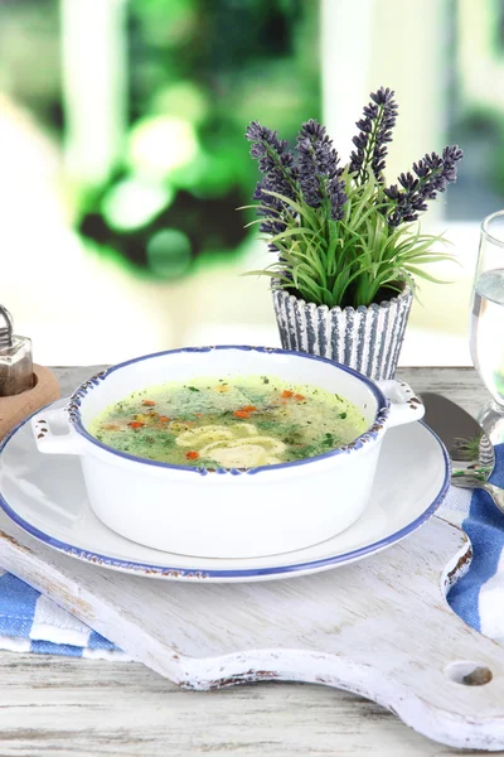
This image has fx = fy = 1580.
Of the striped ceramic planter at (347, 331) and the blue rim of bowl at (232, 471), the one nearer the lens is the blue rim of bowl.
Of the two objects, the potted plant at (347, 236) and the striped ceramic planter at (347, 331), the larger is the potted plant.
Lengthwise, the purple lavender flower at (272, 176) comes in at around 70 millimeters.
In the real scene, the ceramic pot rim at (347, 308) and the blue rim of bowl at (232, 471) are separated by 250 millimeters, point to point.
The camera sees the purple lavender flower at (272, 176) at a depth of 1045 millimeters.
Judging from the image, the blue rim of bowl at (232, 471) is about 180 millimeters long.
